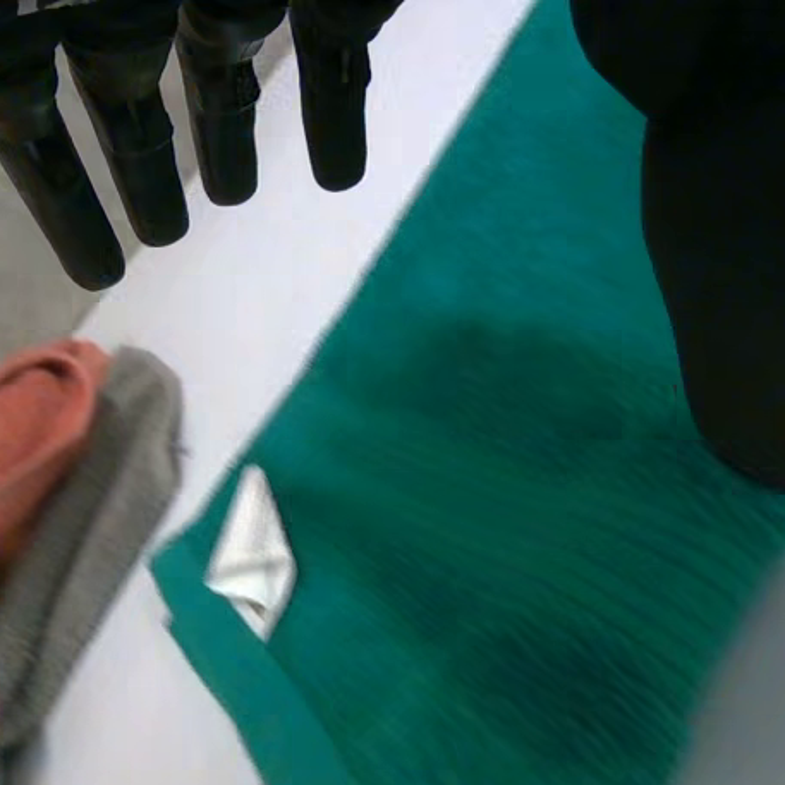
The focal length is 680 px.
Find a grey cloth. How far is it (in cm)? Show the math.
Pixel: (97, 524)
Edge pixels: (15, 569), (103, 611)
Apparent span = sqrt((103 - 15)**2 + (611 - 569)**2) = 98 px
Real span ~ 4.2 cm
Distance = focal length * real span / apparent span = 680 * 4.2 / 98 = 29.1 cm
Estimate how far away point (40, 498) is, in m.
0.309
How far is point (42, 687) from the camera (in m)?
0.282
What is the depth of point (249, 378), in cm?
32.6
